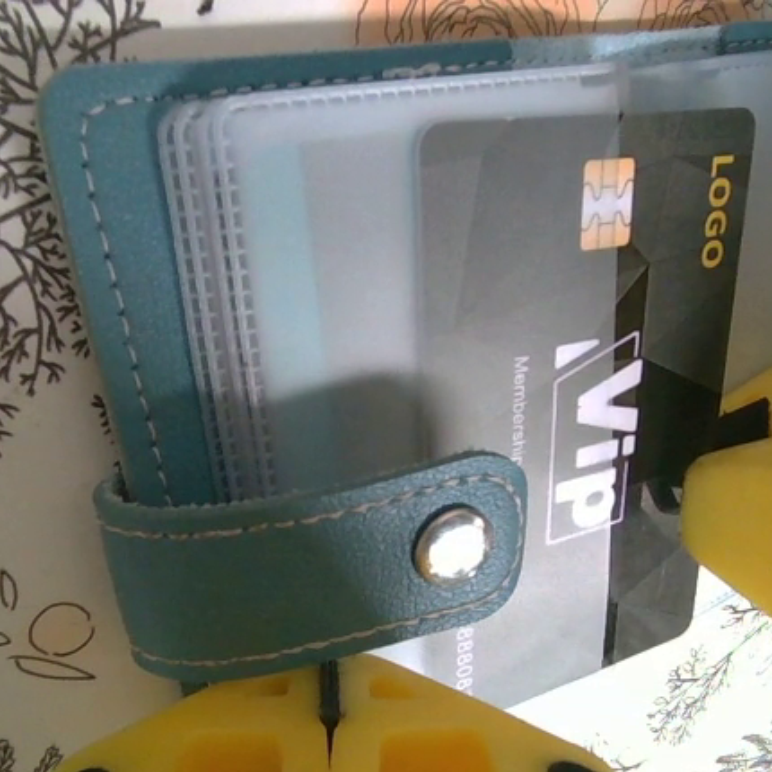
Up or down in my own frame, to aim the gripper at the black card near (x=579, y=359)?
The gripper should go up.
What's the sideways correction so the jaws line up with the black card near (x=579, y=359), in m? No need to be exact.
Looks like 0.03 m to the right.
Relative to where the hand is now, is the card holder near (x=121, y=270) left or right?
Confirmed: left.
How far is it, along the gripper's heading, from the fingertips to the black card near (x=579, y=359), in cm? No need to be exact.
Roughly 2 cm.
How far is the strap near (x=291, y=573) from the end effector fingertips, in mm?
roughly 28 mm
